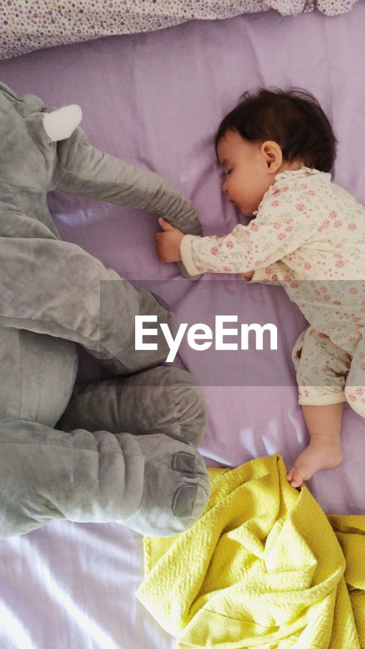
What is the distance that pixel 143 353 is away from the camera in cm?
94

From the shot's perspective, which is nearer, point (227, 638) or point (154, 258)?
point (227, 638)

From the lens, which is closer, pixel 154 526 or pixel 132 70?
pixel 154 526

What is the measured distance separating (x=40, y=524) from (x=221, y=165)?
2.26 feet

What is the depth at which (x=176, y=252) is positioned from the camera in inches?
41.6

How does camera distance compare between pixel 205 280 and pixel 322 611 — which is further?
pixel 205 280

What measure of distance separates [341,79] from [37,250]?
27.9 inches

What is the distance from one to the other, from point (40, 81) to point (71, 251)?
46cm

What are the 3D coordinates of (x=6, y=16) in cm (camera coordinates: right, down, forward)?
(-28, -49, 100)

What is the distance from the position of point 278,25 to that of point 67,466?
0.90 meters

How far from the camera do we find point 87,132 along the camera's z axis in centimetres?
112

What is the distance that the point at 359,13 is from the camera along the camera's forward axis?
1.20 metres

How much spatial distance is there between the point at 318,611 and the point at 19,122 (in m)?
0.78

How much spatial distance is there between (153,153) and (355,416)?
1.90ft

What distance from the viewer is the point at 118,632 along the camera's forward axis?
0.94 metres

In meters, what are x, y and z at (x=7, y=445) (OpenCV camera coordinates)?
(-0.20, 0.14, 0.72)

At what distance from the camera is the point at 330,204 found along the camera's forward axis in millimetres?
1021

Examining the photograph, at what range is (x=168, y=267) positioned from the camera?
1.10 m

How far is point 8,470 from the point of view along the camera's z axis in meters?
0.71

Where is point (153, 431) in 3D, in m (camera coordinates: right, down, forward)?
(-0.04, 0.15, 0.90)

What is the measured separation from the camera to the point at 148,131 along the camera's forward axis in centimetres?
113
